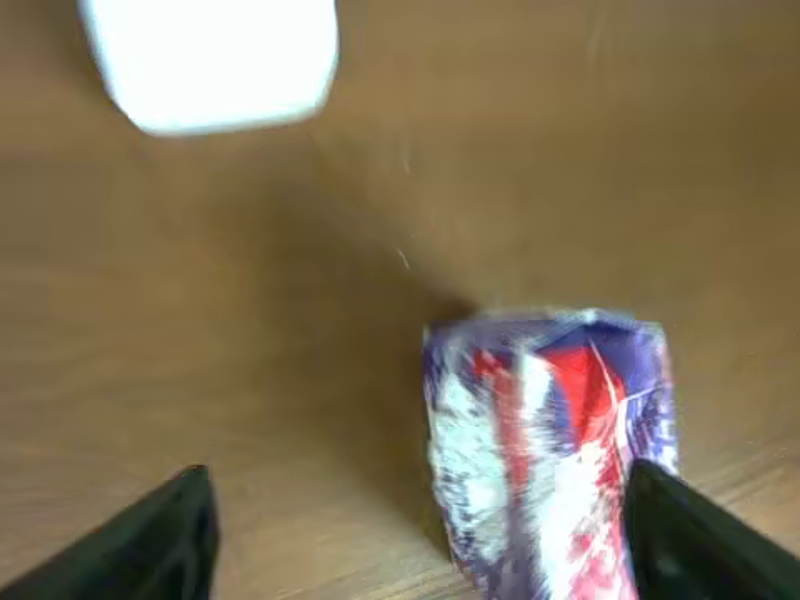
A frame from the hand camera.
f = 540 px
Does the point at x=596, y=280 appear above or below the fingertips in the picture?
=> above
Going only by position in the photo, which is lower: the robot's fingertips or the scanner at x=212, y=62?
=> the robot's fingertips
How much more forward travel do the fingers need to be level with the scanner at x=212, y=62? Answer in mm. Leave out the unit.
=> 162
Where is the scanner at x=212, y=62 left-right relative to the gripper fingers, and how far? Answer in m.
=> left 0.083
